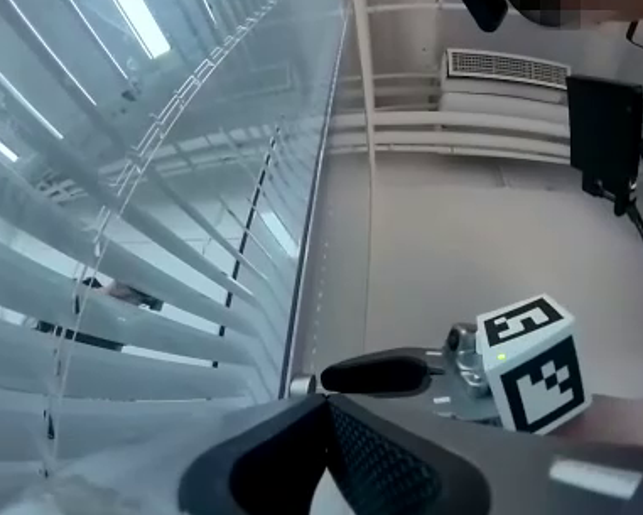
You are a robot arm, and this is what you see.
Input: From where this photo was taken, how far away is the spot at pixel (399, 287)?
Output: Around 1.462 m.
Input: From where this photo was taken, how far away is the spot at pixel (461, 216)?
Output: Around 1.601 m.
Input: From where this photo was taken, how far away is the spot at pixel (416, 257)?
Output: Around 1.527 m.
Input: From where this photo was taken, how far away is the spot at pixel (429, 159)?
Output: Around 1.866 m.
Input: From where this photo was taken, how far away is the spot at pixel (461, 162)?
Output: Around 1.809 m.
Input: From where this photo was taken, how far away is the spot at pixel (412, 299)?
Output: Around 1.420 m.
